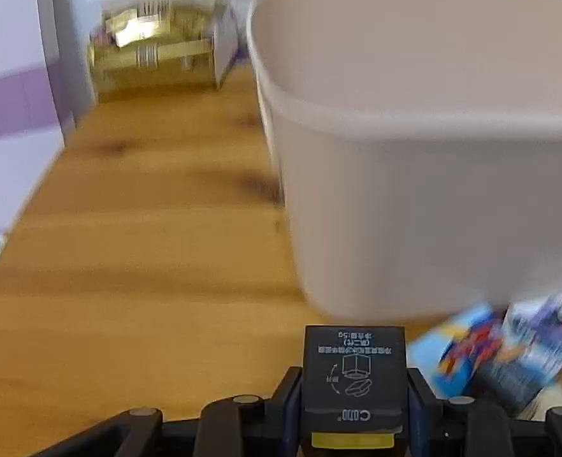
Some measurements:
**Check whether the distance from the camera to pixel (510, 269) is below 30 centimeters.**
yes

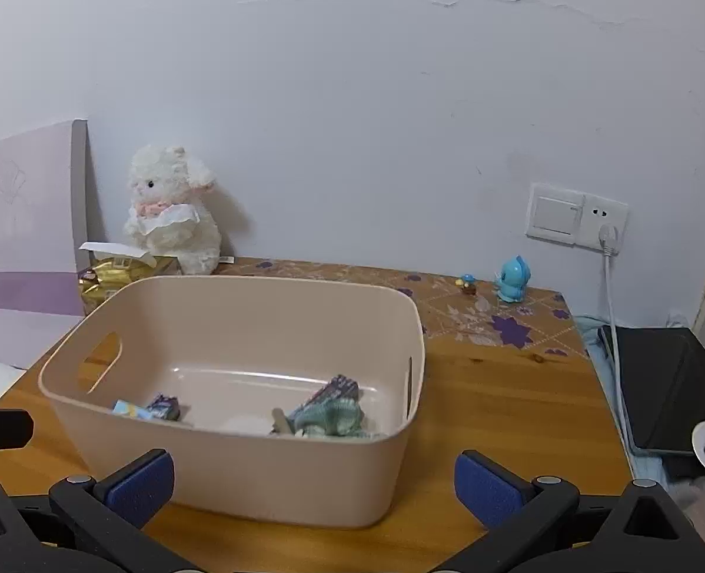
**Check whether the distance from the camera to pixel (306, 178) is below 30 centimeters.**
no

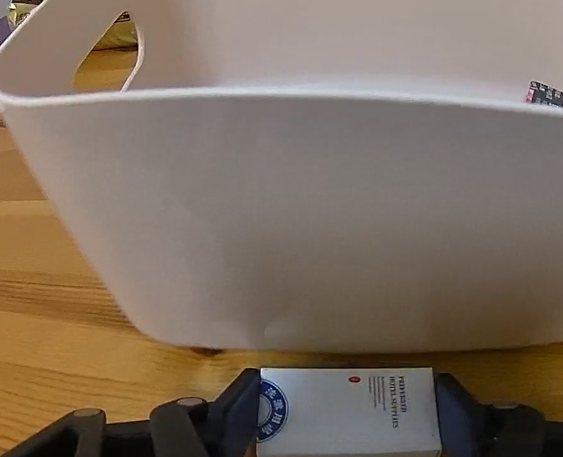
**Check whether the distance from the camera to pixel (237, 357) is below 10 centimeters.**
no

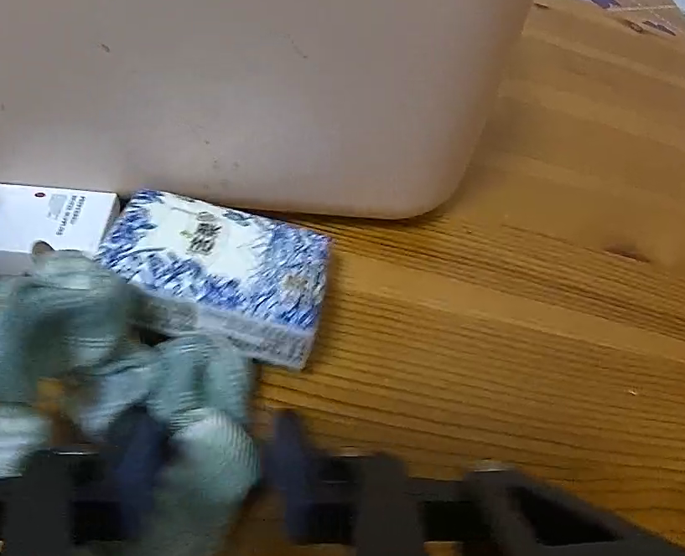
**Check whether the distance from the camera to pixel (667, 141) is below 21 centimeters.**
no

